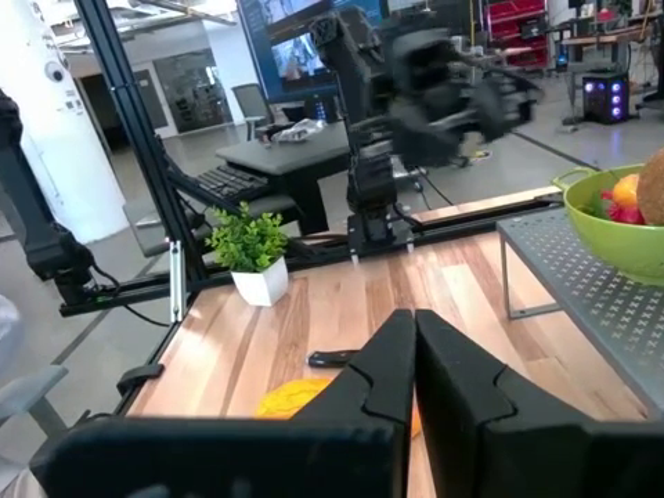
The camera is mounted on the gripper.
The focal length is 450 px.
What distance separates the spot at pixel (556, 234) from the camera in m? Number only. 0.47
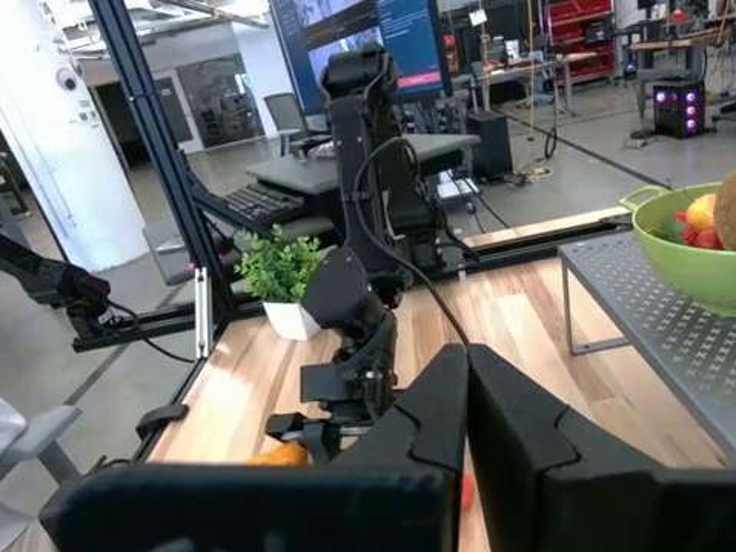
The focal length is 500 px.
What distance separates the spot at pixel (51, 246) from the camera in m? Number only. 3.98
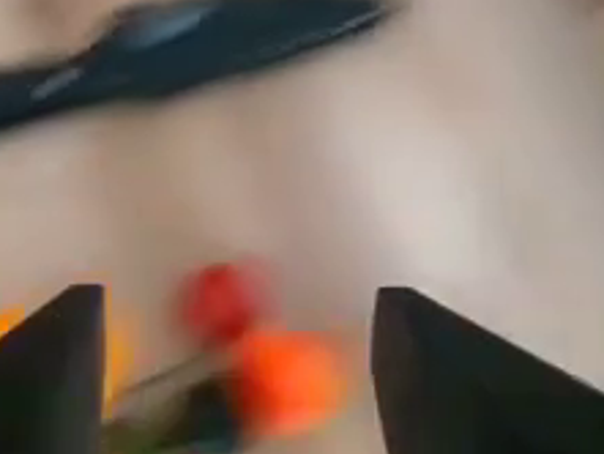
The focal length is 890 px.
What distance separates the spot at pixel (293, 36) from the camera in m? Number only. 0.30
